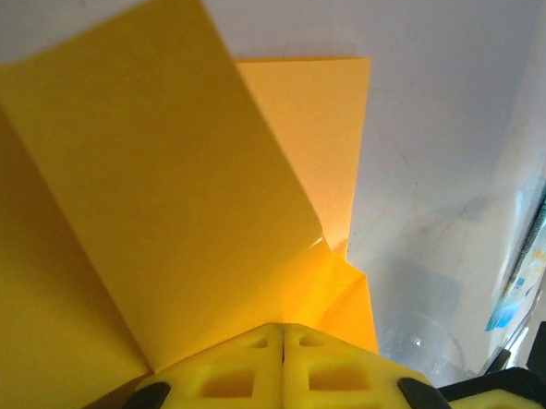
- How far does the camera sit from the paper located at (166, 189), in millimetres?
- 58 mm.
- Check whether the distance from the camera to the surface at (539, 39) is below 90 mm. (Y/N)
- N.
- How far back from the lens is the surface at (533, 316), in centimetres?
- 61.6 cm.
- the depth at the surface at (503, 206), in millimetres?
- 229 mm.
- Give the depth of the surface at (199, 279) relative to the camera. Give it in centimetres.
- 6.7 cm.
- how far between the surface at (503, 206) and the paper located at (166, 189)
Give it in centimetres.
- 23.8 cm.
